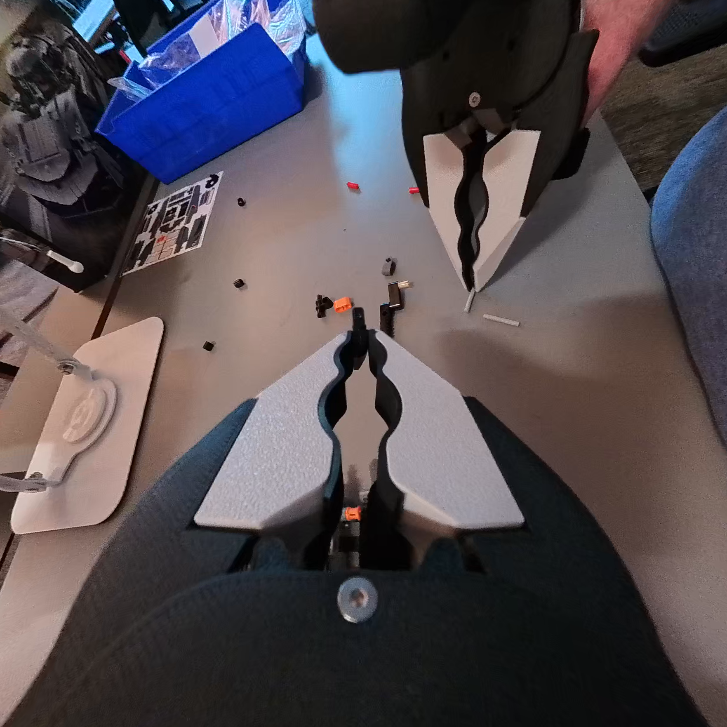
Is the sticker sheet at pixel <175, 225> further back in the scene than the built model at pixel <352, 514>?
Yes.
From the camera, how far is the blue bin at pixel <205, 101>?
17.6 inches.
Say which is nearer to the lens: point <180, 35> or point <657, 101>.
Point <180, 35>.
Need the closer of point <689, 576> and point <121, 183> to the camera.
Point <689, 576>.
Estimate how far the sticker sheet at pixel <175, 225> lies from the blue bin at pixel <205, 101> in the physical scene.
6.5 inches.
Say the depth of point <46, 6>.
19.5 inches.
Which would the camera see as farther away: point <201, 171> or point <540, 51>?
Point <201, 171>.
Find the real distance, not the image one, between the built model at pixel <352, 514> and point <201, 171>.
22.4 inches.
